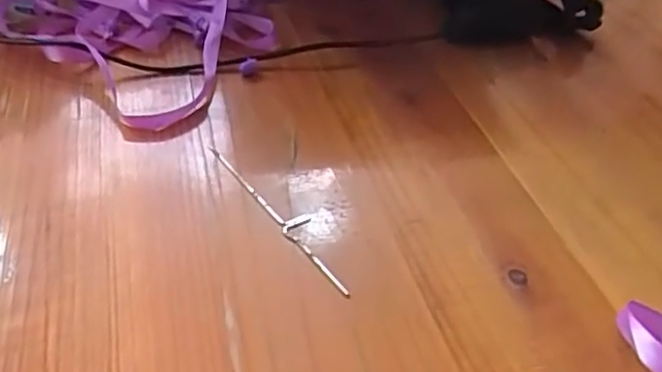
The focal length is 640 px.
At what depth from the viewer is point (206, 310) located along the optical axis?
264mm

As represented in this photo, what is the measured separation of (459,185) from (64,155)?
0.679 ft

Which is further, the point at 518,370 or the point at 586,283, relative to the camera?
the point at 586,283

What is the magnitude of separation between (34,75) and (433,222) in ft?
0.852

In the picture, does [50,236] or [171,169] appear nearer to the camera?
[50,236]

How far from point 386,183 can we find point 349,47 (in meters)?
0.136

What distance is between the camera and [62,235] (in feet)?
0.963

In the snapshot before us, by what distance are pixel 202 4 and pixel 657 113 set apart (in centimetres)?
30.9

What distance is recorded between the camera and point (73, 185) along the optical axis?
12.56 inches

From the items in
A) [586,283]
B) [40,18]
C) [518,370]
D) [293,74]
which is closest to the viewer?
[518,370]

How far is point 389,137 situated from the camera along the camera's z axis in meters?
0.367

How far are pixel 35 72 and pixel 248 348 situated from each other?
0.806 ft

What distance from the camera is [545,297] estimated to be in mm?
279

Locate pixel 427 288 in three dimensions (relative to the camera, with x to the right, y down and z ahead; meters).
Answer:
(0.043, 0.045, 0.281)

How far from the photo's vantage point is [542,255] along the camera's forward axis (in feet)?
0.976

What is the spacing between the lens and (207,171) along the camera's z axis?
33.0 cm

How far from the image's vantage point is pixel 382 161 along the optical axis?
352 mm

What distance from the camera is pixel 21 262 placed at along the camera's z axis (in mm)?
280

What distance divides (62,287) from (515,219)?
0.209m

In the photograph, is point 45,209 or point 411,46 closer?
point 45,209

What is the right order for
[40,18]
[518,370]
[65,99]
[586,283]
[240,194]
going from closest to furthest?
[518,370]
[586,283]
[240,194]
[65,99]
[40,18]

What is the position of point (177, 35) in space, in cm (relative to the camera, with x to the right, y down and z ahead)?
(-10.4, -10.2, 43.3)

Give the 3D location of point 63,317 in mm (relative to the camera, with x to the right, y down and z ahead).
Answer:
(-108, 53, 260)
